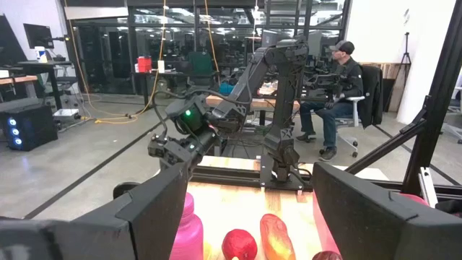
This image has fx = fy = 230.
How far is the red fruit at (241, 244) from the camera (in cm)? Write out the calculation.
Actual span ≈ 6.3 cm
Edges: (222, 244), (256, 244)
Span in the image = 256 − 222 = 34 px
Depth = focal length × actual span / span in the image = 230 × 6.3 / 34 = 42.6 cm
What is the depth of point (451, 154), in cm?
280.4
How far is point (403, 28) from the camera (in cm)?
381.9
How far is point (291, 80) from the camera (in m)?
0.607
